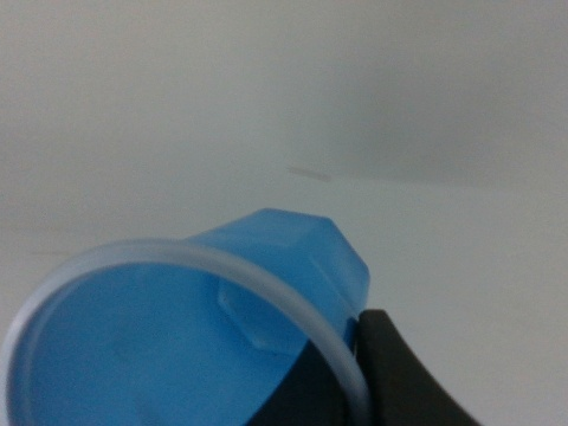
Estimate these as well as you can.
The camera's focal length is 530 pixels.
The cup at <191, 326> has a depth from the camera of 6.6 inches.
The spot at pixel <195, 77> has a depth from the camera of 8.1 inches.
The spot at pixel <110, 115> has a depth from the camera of 8.4 inches.
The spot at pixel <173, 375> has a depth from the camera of 6.3 inches.
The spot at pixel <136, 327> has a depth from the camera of 6.3 inches.
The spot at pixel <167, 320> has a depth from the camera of 6.5 inches.
